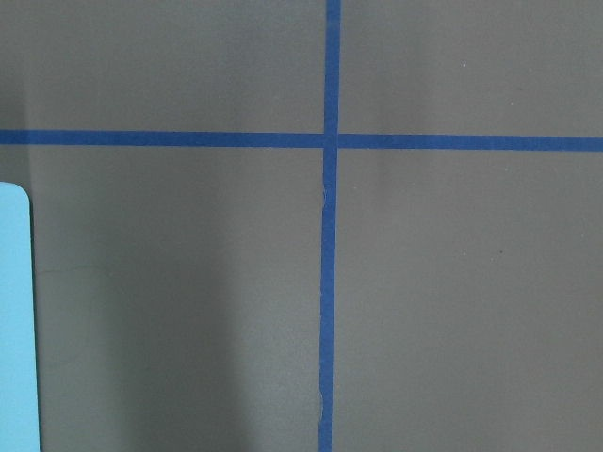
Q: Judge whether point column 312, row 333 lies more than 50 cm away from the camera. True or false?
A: False
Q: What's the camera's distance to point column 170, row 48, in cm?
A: Looks like 29.4 cm.
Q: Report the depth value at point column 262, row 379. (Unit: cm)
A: The camera is 31.8 cm from point column 262, row 379.
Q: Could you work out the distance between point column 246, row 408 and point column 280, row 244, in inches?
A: ~4.9 in
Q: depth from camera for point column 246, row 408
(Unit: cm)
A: Point column 246, row 408 sits about 32.0 cm away.
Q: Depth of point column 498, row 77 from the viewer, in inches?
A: Roughly 11.9 in from the viewpoint.
